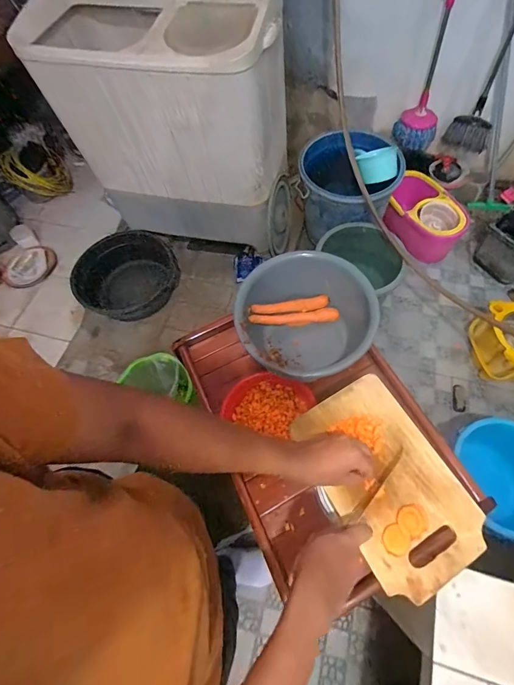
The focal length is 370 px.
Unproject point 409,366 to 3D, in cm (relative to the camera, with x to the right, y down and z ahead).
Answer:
(62.7, 8.9, 146.4)

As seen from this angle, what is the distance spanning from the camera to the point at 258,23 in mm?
920

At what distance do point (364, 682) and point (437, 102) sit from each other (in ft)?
6.982

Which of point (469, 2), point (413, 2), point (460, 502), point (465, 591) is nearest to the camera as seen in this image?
point (460, 502)

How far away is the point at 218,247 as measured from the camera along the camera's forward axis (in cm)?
168.9

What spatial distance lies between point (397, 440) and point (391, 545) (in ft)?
0.479

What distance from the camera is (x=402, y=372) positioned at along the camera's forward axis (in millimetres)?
1463

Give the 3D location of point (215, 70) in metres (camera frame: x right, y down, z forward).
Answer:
(-0.107, -0.718, 0.912)

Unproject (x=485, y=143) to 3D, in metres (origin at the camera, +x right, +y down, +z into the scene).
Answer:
(1.047, -0.914, 1.509)

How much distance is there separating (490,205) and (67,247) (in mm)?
2225

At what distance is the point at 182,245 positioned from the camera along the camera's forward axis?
1.696m

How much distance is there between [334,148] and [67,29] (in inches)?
37.93

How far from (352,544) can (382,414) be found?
0.202m

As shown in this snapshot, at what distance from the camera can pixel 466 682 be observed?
57.4 cm

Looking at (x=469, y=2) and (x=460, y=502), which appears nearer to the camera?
(x=460, y=502)

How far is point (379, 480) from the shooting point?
56.8 centimetres

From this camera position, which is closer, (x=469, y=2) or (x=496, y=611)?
(x=496, y=611)

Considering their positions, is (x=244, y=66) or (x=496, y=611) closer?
(x=496, y=611)

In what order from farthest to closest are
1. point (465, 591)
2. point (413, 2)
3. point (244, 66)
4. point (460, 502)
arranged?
point (413, 2)
point (244, 66)
point (465, 591)
point (460, 502)

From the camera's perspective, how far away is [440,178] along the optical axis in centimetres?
173.8

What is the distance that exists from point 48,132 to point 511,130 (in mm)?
2264

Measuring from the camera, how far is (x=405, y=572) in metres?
0.529

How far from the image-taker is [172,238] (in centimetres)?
169.7
